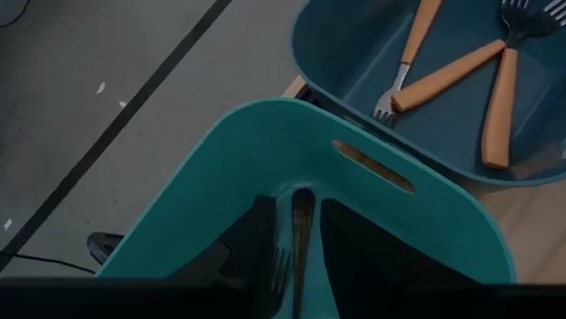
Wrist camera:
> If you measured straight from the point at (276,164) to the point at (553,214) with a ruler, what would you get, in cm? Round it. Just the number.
22
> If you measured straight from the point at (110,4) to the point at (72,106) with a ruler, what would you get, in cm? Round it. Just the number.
61
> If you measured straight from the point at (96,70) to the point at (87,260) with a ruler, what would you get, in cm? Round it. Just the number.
90
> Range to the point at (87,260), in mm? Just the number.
1289
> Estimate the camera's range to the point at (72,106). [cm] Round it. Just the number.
157
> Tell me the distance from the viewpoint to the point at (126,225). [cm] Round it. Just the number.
130
